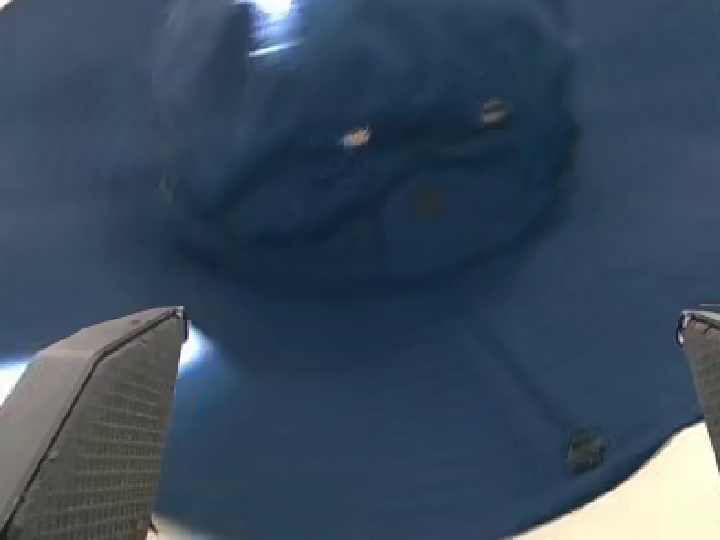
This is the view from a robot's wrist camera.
the spot at pixel column 54, row 511 depth estimate: 6.5 centimetres
the spot at pixel column 13, row 480 distance to camera: 6.2 centimetres
the spot at pixel column 114, row 385 z distance from camera: 7.8 centimetres
the spot at pixel column 163, row 341 z-depth: 9.4 centimetres
estimated 3D distance, the spot at pixel column 54, row 511 to the spot at pixel column 114, row 385: 1.7 centimetres
distance camera to the spot at pixel column 105, row 531: 7.5 centimetres
range the spot at pixel column 99, row 507 to the spot at pixel column 118, row 432: 0.9 centimetres
